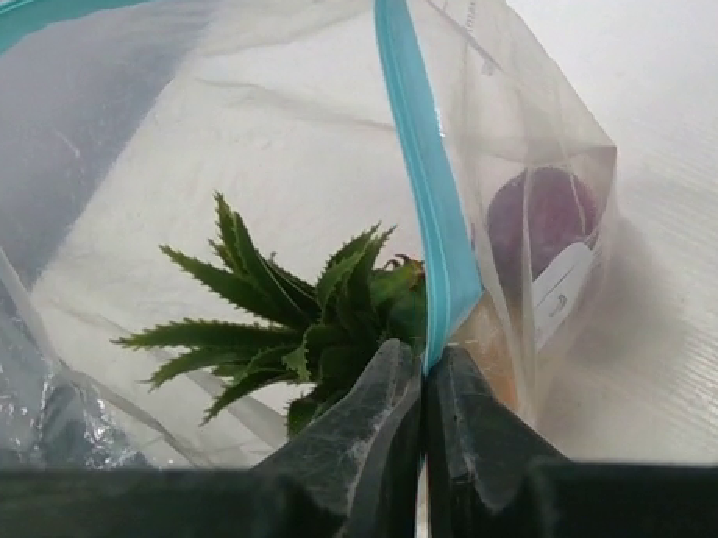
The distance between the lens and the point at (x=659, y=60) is 40.4 cm.
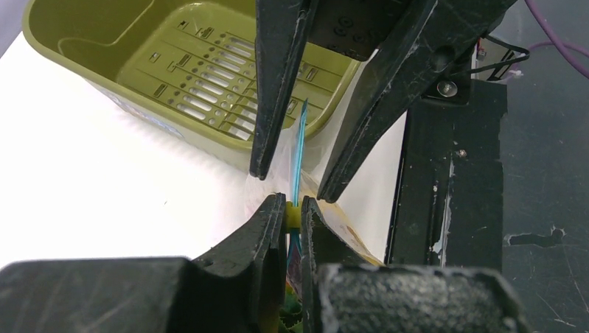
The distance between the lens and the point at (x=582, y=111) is 44.5 cm.
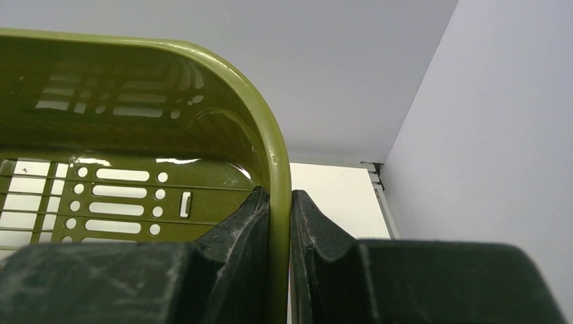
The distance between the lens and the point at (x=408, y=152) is 52.6 cm.
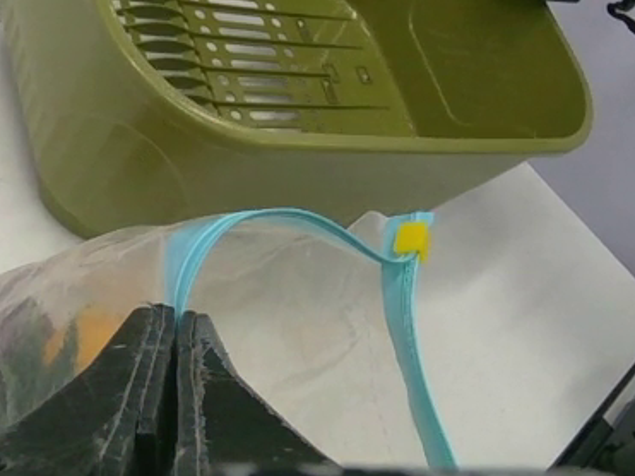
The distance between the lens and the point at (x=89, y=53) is 35.9 cm.
